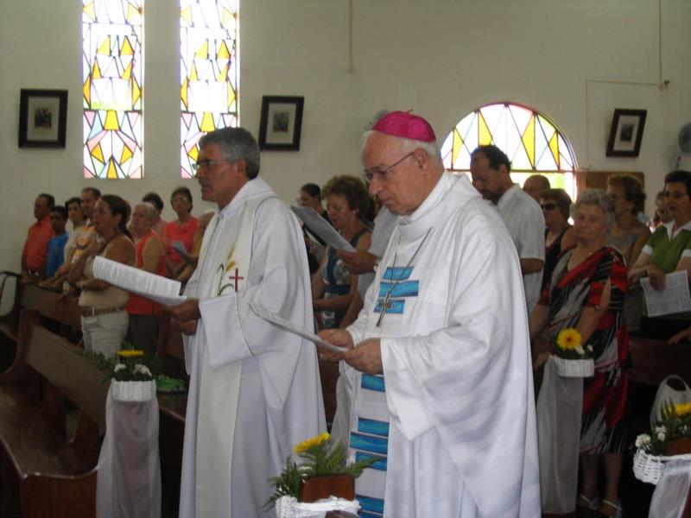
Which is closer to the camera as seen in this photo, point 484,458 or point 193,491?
point 484,458

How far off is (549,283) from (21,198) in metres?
7.99

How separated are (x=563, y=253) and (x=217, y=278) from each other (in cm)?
227

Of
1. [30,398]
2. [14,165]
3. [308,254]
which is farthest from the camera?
[14,165]

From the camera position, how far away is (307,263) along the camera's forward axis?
13.6 ft

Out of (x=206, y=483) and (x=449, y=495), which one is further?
(x=206, y=483)

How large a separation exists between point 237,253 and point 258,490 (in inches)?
39.1

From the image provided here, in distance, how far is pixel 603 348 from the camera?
5.12 m

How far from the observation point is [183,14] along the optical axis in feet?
40.5

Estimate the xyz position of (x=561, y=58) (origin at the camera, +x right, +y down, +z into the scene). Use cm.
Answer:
(303, -282, 1357)

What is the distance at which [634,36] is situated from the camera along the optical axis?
1391 centimetres

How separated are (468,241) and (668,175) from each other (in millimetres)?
3831

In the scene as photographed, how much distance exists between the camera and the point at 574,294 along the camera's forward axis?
5.09 meters

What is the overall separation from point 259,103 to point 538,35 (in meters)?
4.12

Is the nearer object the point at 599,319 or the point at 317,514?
the point at 317,514

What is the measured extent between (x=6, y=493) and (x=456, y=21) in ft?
31.4

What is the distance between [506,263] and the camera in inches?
110

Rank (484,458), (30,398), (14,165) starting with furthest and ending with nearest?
1. (14,165)
2. (30,398)
3. (484,458)

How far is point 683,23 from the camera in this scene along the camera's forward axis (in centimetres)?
1412

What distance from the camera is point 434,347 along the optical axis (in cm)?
269

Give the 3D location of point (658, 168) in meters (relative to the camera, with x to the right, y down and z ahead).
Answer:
(4.53, -1.31, 13.95)

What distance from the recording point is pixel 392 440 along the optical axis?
112 inches

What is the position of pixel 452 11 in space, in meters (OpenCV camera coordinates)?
(1.45, -3.37, 13.16)
